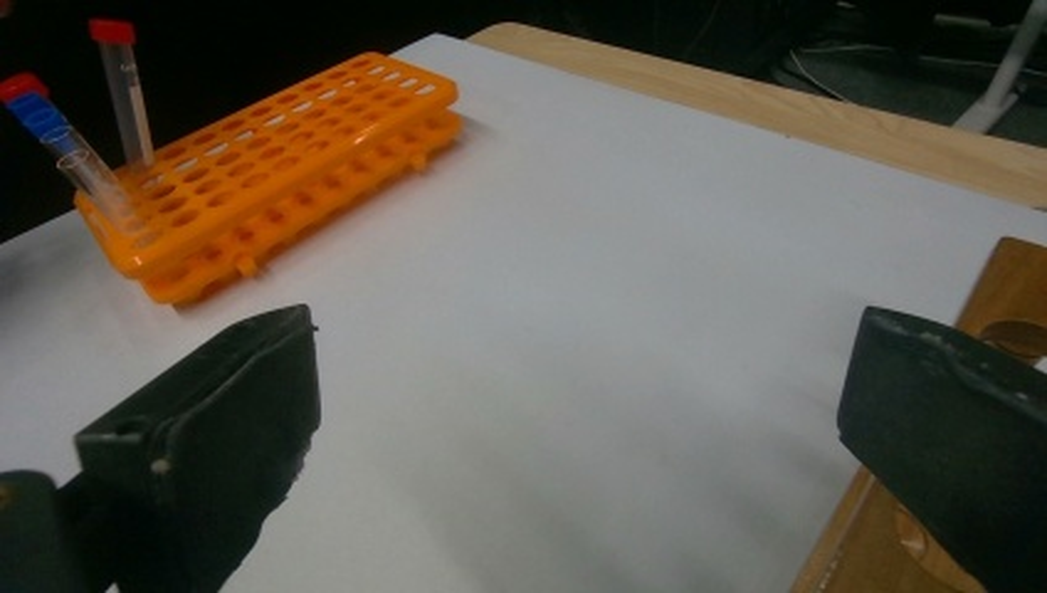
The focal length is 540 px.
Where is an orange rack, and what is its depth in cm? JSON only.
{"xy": [255, 179], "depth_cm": 33.7}
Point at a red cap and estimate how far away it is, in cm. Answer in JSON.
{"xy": [109, 30], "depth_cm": 29.8}
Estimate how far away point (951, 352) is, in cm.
6.8
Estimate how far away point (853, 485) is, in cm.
19.6
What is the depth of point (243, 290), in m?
0.334
